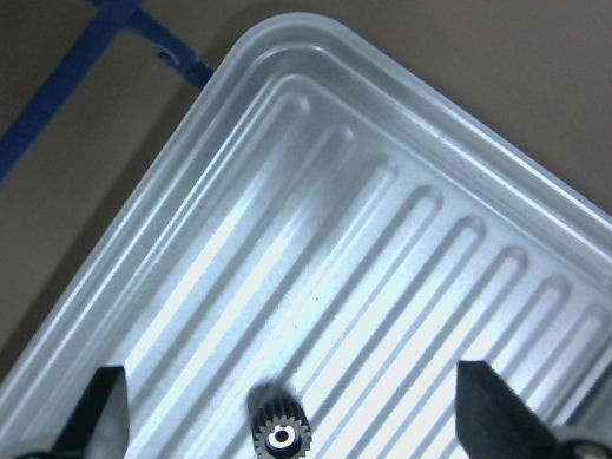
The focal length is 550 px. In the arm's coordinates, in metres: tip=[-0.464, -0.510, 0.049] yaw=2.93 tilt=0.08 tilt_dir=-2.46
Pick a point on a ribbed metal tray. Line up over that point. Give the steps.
Ribbed metal tray: at (330, 237)
Spot straight below the gripper: (274, 332)
Gap right in the picture ~ 0.021 m
Gap up in the picture ~ 0.035 m
Picture right, in the arm's axes = (cos(yaw), sin(yaw)) = (cos(2.93), sin(2.93)) = (-0.978, 0.210)
Picture up, in the arm's axes = (-sin(yaw), cos(yaw)) = (-0.210, -0.978)
Move = gap right * picture right + gap up * picture up = 0.021 * (-0.978, 0.210) + 0.035 * (-0.210, -0.978) = (-0.028, -0.030) m
Goal = tip + move = (-0.464, -0.510) + (-0.028, -0.030) = (-0.492, -0.540) m
Distance to move = sqrt((-0.028)**2 + (-0.030)**2) = 0.041 m
Lined up before the move (within 0.02 m)? 0.041 >= 0.02, so no
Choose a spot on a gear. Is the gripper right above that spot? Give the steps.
Gear: at (281, 427)
Spot straight below the gripper: (274, 332)
Gap right in the picture ~ 0.001 m
Gap up in the picture ~ -0.032 m
Picture right, in the arm's axes = (cos(yaw), sin(yaw)) = (cos(2.93), sin(2.93)) = (-0.978, 0.210)
Picture up, in the arm's axes = (-sin(yaw), cos(yaw)) = (-0.210, -0.978)
Move = gap right * picture right + gap up * picture up = 0.001 * (-0.978, 0.210) + (-0.032) * (-0.210, -0.978) = (0.006, 0.032) m
Goal = tip + move = (-0.464, -0.510) + (0.006, 0.032) = (-0.458, -0.478) m
Distance to move = sqrt(0.006**2 + 0.032**2) = 0.033 m
Lined up (within 0.02 m)? 0.033 >= 0.02, so no
